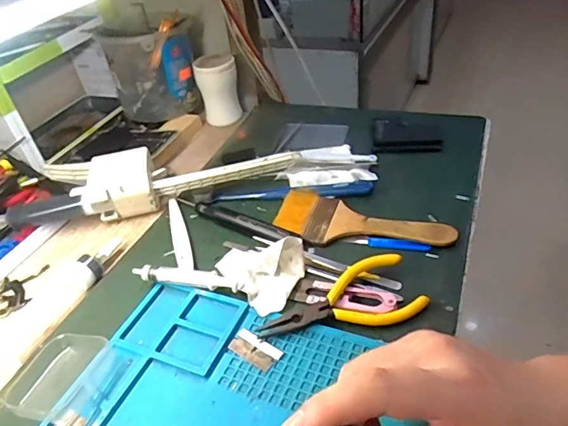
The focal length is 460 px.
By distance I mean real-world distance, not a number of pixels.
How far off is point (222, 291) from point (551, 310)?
1588mm

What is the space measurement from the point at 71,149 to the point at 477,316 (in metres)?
1.576

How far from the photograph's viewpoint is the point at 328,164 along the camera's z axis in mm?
498

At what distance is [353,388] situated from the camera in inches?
7.89

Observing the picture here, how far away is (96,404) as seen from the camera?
317 millimetres

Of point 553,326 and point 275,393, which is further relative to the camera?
point 553,326

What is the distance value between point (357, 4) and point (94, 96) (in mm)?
693

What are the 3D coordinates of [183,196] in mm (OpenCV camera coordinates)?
(-106, -18, 486)

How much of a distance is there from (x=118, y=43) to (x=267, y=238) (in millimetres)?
336

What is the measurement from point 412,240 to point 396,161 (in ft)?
0.414

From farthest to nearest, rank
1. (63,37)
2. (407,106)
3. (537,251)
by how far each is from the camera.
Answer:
(407,106) → (537,251) → (63,37)

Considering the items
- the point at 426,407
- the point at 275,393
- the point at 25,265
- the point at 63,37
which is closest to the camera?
the point at 426,407

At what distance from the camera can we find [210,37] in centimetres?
67.5

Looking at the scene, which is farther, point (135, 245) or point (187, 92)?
point (187, 92)

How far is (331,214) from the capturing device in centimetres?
44.4

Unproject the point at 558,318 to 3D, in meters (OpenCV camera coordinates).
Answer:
(0.947, 0.364, 1.583)

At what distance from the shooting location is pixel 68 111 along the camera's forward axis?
712 millimetres

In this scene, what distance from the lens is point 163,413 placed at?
30.7cm

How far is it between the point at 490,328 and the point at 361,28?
3.944ft

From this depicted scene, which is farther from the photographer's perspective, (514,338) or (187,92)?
(514,338)

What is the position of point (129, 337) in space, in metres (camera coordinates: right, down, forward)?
(-0.120, 0.097, 0.356)

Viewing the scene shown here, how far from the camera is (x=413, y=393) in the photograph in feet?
0.652

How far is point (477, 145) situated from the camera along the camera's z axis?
50.4 centimetres
